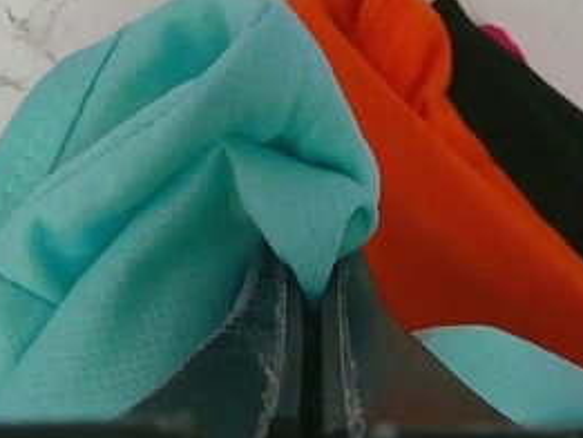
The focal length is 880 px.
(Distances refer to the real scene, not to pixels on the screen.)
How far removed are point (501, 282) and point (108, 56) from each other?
0.349ft

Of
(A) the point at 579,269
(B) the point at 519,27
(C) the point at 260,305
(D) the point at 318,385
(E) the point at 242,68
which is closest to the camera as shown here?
(D) the point at 318,385

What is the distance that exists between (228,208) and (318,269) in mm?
31

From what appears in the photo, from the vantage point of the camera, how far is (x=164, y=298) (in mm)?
158

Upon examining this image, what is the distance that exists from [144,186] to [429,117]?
0.301ft

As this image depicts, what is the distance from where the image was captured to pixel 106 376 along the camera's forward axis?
159 mm

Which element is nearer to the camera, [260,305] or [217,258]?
[260,305]

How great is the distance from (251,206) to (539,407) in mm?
87

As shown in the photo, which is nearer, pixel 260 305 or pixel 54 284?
pixel 260 305

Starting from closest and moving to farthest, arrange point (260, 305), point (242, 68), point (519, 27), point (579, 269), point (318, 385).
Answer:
1. point (318, 385)
2. point (260, 305)
3. point (242, 68)
4. point (579, 269)
5. point (519, 27)

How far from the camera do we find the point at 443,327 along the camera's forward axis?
0.695 ft

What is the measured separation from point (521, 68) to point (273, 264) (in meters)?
0.130

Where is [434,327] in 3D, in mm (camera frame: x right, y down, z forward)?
(35, 26, 215)

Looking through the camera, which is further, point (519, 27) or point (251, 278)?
point (519, 27)

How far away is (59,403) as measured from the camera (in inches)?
6.37

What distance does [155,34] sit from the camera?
166 millimetres

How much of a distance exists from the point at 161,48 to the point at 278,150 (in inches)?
1.33

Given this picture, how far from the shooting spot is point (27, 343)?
0.168 meters

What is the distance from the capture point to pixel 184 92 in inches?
6.08

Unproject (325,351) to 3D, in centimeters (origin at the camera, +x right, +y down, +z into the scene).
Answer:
(0.4, 1.5, 9.9)

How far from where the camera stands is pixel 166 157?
15.4 cm

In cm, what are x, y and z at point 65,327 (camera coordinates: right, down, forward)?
(-4.0, 1.9, 16.0)

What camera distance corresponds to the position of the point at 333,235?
0.137 m
